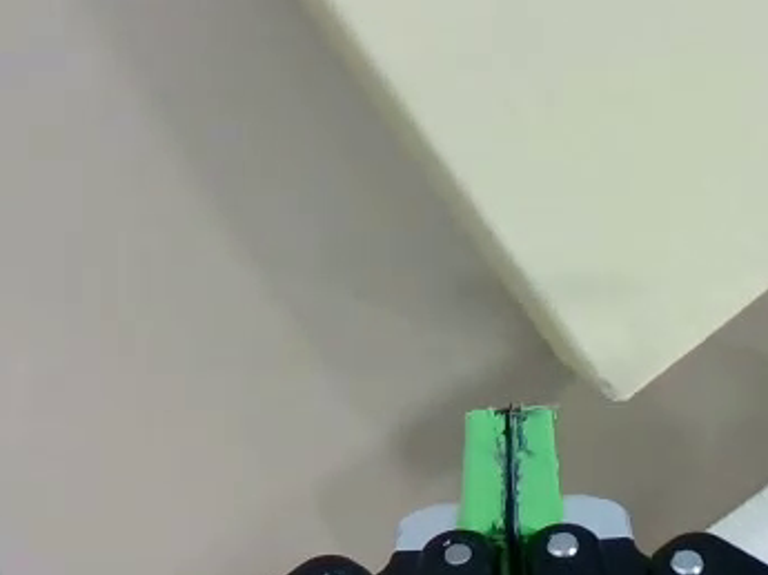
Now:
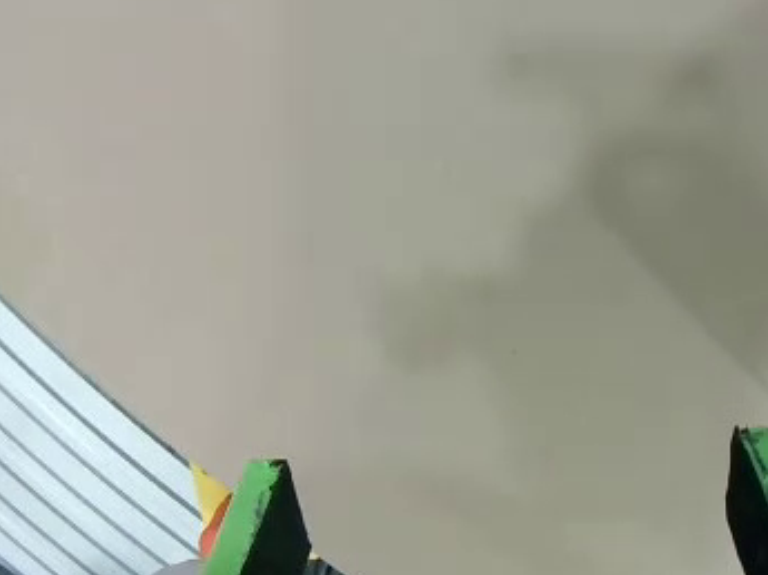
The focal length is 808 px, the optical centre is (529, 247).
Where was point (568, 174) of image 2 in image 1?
[307, 484]
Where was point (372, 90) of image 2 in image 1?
[188, 395]
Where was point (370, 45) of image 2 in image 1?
[192, 365]
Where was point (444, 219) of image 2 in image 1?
[219, 492]
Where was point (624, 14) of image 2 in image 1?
[364, 386]
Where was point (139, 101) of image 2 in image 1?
[35, 352]
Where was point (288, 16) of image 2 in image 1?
[143, 330]
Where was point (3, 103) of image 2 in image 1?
out of view
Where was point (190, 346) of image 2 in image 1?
[34, 524]
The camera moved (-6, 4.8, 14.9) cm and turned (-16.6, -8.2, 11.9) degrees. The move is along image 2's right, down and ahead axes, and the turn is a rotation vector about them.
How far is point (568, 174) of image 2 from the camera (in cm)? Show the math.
In image 1: (307, 484)
Lens distortion: too large to triangulate
Depth by eye ≈ 31.7 cm
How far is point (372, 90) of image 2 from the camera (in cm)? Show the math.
In image 1: (188, 395)
Lens distortion: too large to triangulate
Depth by eye ≈ 30.4 cm
